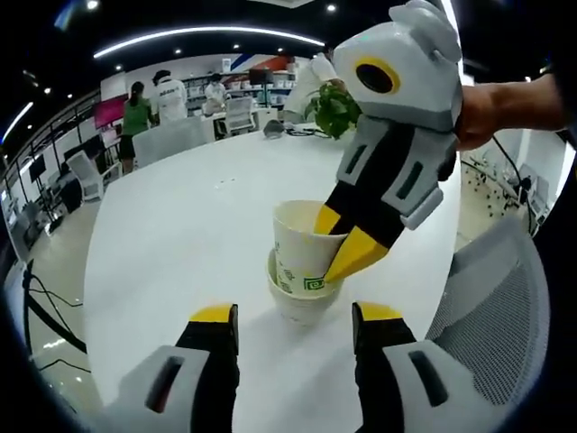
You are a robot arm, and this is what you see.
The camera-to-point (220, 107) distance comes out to 309.3 cm.
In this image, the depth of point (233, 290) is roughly 26.4 cm.
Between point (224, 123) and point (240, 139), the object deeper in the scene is point (224, 123).
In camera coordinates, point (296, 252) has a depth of 13.7 cm.
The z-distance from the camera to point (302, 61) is 462.9 cm.
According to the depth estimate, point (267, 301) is 25.2 cm from the camera.
